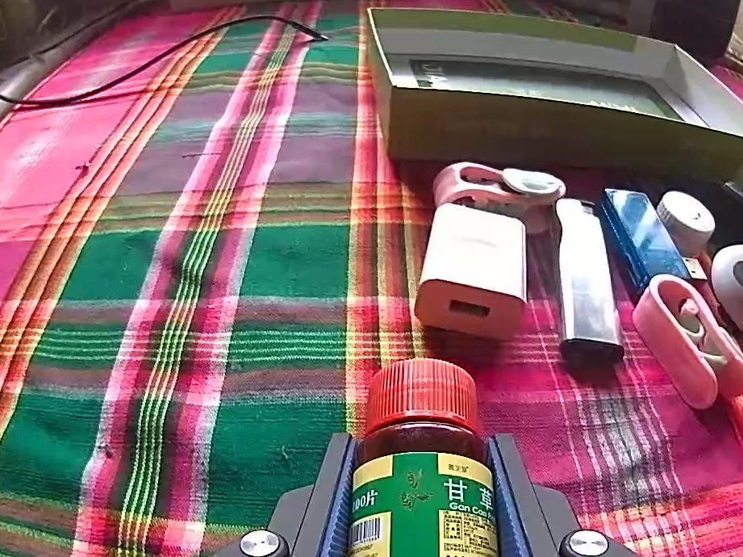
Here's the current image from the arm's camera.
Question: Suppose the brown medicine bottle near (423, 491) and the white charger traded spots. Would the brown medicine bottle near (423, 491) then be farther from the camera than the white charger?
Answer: Yes

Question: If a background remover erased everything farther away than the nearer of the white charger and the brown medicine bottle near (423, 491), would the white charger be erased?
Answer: Yes

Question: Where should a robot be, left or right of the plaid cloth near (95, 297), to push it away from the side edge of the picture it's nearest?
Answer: Left

